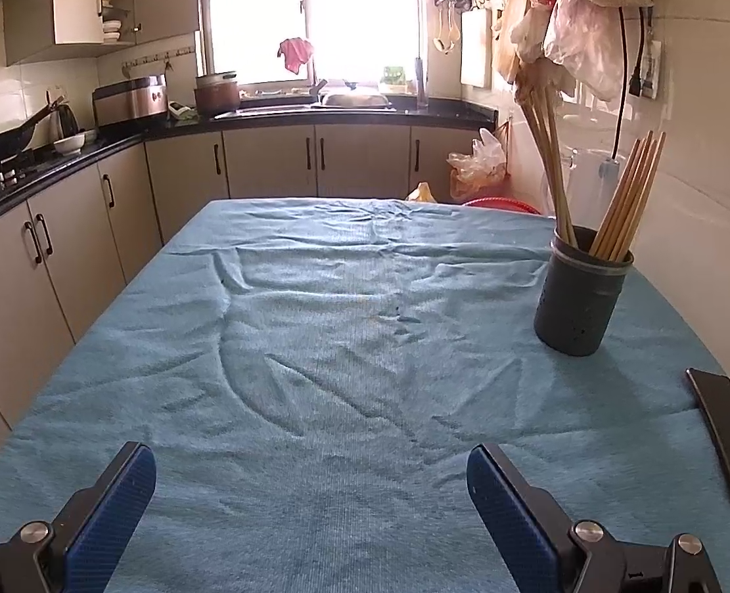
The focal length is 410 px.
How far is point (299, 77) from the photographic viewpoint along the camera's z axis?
6.204 feet

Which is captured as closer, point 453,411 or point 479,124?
point 453,411

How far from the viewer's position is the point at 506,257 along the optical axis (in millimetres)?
513

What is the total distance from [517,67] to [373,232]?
84.2cm

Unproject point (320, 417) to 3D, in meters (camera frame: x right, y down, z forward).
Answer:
(-0.030, 0.084, 0.270)

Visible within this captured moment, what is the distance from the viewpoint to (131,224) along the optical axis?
4.547ft

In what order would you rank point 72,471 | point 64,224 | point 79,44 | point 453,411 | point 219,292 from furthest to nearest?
point 79,44 > point 64,224 > point 219,292 > point 453,411 > point 72,471

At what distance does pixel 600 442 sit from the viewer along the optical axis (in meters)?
0.25

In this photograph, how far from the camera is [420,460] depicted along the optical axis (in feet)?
0.79

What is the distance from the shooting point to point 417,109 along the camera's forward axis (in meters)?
1.63

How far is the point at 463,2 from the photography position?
1.49 meters

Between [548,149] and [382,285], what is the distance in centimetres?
22.2

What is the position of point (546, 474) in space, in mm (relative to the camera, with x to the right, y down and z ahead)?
(125, 114, 232)

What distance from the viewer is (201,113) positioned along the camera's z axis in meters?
1.72

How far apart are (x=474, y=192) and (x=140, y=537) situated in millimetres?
1385

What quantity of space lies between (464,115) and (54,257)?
1.59 metres

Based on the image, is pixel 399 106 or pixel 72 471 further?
pixel 399 106

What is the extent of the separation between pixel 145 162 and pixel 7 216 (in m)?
0.83

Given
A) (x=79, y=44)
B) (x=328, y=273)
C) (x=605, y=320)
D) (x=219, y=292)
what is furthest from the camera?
(x=79, y=44)

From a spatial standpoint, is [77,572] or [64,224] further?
[64,224]

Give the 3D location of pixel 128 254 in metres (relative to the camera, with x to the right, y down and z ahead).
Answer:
(-0.915, -0.183, 1.382)

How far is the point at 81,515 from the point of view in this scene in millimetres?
60

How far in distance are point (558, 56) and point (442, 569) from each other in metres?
0.90
